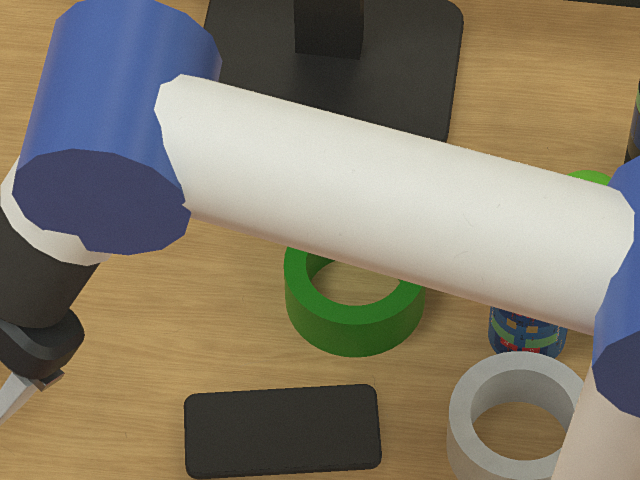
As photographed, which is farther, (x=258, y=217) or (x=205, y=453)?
(x=205, y=453)

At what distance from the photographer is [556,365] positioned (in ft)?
4.979

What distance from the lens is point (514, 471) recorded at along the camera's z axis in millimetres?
1468

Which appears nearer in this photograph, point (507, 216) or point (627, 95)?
point (507, 216)

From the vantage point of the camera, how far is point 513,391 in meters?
1.543

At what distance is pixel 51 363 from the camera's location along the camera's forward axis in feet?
3.713

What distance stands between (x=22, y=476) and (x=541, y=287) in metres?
0.663

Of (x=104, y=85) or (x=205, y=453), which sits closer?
(x=104, y=85)

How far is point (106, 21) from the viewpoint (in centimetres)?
106.0

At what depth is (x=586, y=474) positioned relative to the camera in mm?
1086

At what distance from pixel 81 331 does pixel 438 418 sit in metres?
0.460

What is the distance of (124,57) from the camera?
104.7cm

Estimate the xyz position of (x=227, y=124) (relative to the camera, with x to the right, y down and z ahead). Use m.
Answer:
(-0.046, -0.058, 1.024)

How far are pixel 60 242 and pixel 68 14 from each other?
0.120m

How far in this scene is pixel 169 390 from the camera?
156.5 cm

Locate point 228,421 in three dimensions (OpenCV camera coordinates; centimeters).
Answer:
(-6.9, 13.6, 153.9)

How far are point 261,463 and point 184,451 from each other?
0.198ft
